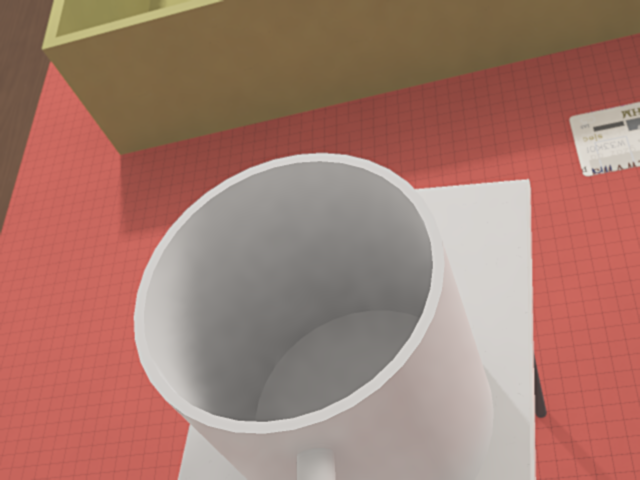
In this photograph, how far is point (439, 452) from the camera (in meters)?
0.25

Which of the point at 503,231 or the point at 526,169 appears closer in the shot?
the point at 503,231

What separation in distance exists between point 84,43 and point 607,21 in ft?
1.23

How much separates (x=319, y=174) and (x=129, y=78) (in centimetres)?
42.6

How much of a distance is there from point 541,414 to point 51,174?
0.46 m

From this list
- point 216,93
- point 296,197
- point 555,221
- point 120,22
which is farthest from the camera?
point 216,93

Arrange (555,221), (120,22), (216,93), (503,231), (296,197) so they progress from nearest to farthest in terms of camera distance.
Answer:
(296,197) < (503,231) < (555,221) < (120,22) < (216,93)

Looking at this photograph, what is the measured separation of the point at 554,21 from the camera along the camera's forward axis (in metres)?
0.62

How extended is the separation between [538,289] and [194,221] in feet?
1.06

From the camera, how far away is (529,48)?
2.090 feet

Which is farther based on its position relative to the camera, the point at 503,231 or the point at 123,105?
the point at 123,105

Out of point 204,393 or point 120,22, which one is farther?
point 120,22

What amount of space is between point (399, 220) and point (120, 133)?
0.48 metres

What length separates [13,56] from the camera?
7.236 ft

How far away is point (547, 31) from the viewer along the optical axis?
2.049 feet

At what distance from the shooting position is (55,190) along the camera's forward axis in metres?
0.72

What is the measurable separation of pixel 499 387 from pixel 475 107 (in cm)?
36.7

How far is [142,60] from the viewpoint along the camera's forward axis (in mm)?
638

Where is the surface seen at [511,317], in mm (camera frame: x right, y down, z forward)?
(70, 28, 315)

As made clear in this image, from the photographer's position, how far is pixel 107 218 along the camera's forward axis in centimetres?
68.1

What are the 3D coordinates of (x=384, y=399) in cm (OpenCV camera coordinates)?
(1.6, 4.0, 21.5)

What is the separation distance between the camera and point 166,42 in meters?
0.62

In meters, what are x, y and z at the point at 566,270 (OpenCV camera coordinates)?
(0.152, 0.019, 0.535)
